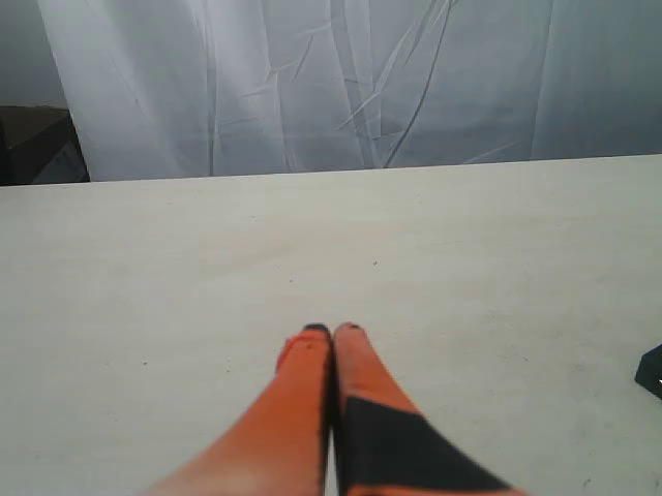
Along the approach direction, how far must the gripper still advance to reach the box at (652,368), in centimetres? 19.3
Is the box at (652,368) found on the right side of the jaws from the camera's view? yes
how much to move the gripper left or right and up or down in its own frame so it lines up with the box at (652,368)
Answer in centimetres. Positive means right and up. 21.8, -14.3
